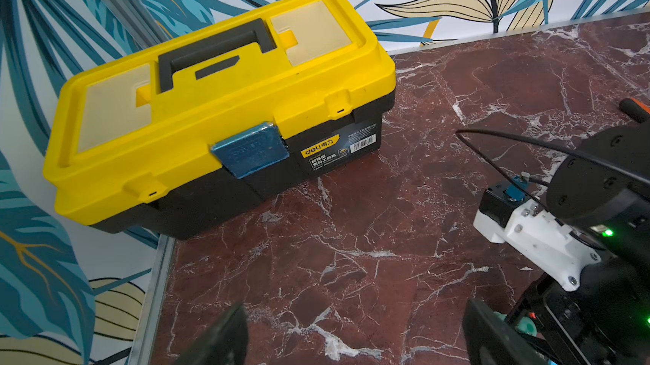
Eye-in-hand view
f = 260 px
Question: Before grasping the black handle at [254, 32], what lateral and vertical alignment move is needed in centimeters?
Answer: Left: 12.1 cm, then up: 8.5 cm

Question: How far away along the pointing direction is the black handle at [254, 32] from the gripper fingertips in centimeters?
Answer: 27.5 cm

